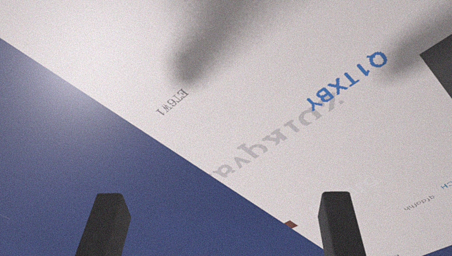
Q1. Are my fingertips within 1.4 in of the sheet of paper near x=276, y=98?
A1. no

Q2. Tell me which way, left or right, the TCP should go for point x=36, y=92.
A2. Easy: left.

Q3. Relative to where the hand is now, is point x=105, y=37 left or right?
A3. For point x=105, y=37, it's left.

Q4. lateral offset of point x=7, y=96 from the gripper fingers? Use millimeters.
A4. My estimate is 93 mm left.

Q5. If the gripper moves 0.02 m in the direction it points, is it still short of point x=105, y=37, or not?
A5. yes

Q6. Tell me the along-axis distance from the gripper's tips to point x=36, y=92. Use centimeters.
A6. Around 4.6 cm forward.

